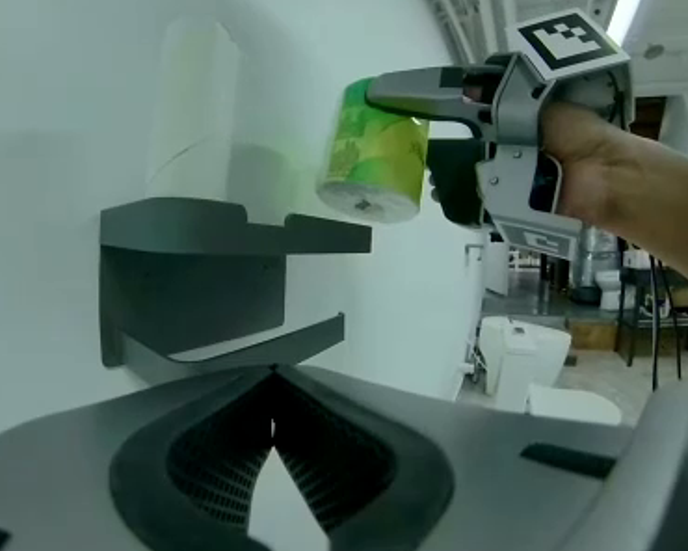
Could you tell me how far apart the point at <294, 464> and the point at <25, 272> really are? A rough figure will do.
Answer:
157 mm
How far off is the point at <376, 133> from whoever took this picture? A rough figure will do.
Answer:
192 mm
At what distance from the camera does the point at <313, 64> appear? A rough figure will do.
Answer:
264 mm
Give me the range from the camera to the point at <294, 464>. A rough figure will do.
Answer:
105 mm
